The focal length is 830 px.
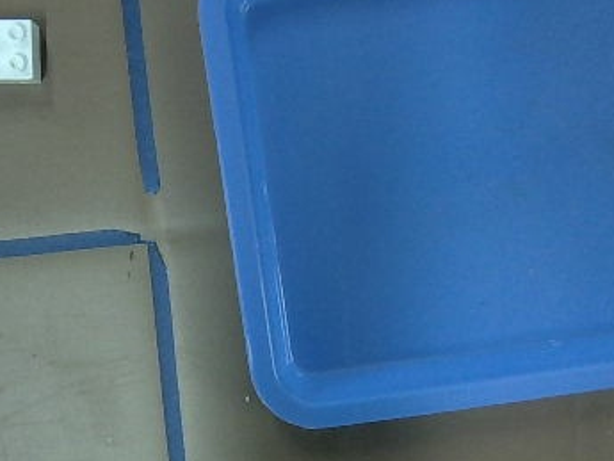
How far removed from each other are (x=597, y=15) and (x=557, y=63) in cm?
3.4

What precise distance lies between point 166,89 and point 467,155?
176 millimetres

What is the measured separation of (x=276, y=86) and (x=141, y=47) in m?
0.080

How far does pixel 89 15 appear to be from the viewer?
1.523ft

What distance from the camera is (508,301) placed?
49.2cm

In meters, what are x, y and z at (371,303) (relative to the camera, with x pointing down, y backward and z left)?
(0.043, -0.486, -0.037)

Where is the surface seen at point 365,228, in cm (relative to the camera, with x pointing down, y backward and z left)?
(-0.1, -48.2, -3.4)

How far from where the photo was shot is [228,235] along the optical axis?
0.477 m

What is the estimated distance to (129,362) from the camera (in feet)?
1.563

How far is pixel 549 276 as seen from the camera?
493 millimetres

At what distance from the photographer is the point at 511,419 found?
1.631 feet

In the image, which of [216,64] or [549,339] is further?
[549,339]

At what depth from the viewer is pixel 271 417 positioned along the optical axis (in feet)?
1.592

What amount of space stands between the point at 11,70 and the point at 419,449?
0.320 metres

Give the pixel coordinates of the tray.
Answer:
[225, 129]

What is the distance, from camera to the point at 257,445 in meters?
0.486

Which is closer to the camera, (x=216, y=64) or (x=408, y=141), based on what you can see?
(x=216, y=64)
